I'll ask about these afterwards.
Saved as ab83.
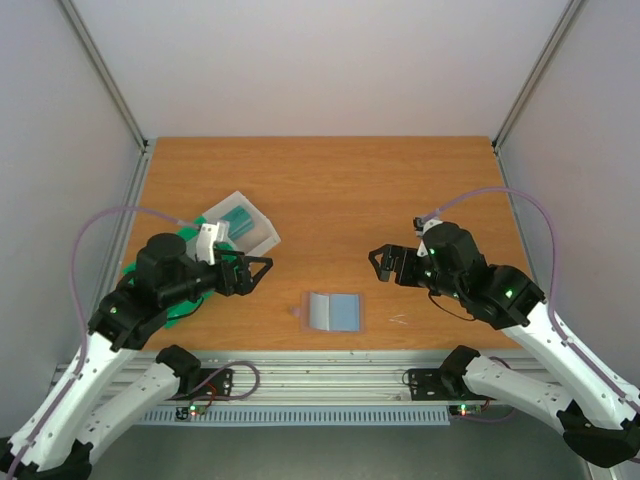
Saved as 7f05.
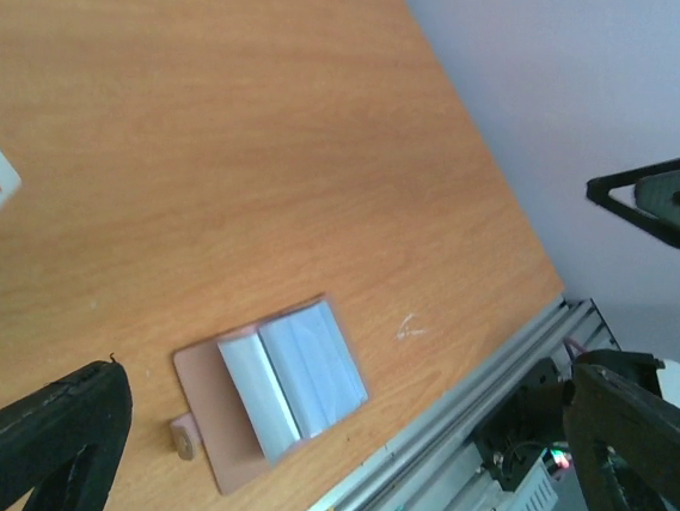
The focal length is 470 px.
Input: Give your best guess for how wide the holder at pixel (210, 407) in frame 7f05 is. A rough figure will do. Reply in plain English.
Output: A gripper closing on the holder at pixel (210, 407) in frame 7f05 needs an opening of about 10 cm.
